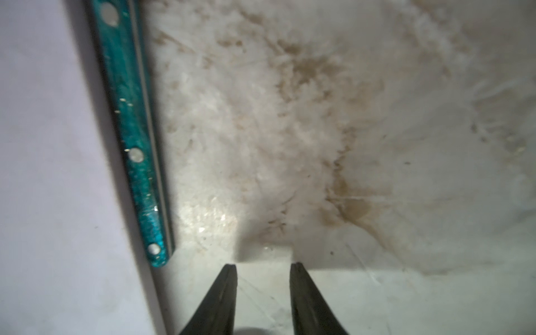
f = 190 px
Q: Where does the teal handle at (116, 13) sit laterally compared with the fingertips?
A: 52mm to the left to line up with the teal handle at (116, 13).
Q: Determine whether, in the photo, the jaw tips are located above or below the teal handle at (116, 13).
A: In the photo, the jaw tips are below the teal handle at (116, 13).
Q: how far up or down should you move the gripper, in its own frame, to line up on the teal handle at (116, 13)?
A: Target offset 103mm up.
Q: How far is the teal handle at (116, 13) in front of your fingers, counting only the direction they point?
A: Looks like 18mm.
